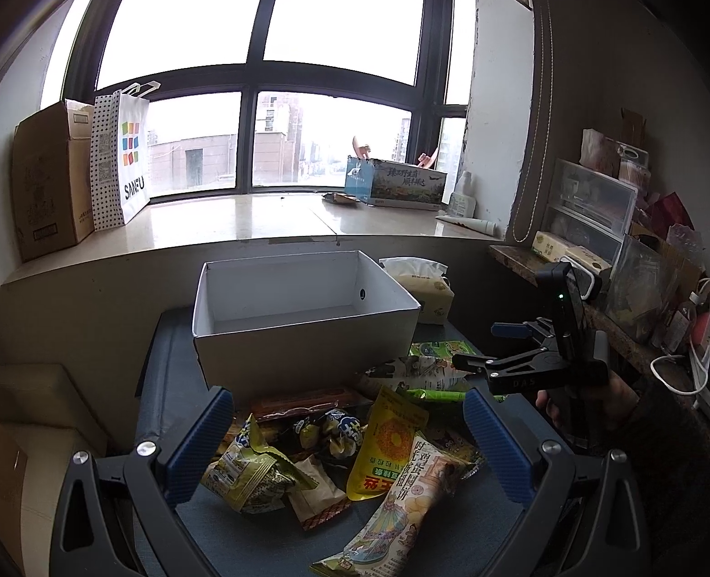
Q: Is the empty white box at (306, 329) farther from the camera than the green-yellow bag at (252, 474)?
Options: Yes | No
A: Yes
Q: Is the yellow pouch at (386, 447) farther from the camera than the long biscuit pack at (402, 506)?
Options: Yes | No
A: Yes
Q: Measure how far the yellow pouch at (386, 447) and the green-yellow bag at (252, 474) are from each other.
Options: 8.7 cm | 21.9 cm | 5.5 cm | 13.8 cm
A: 13.8 cm
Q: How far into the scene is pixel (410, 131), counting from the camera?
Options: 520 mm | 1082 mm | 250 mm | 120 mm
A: 1082 mm
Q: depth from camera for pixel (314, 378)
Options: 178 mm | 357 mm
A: 357 mm
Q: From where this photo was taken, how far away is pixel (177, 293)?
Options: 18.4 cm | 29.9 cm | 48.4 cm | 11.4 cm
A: 48.4 cm
